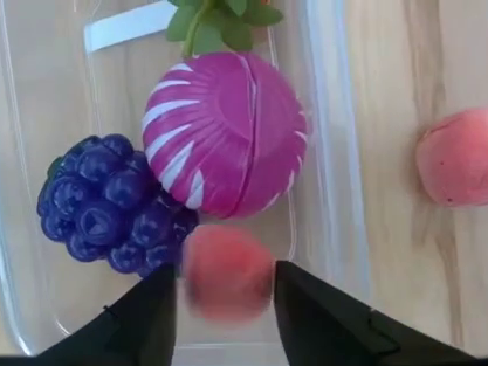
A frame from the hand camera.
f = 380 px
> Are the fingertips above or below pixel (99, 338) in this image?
The fingertips appear above pixel (99, 338) in the image.
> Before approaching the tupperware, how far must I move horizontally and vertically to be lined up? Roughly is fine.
You'd go 7 cm left and 6 cm up.
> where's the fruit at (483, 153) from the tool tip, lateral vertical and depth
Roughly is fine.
That's 7 cm right, 3 cm up and 1 cm forward.
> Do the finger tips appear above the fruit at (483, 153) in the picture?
No.
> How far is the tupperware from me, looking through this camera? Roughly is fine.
Roughly 18 cm from the viewpoint.
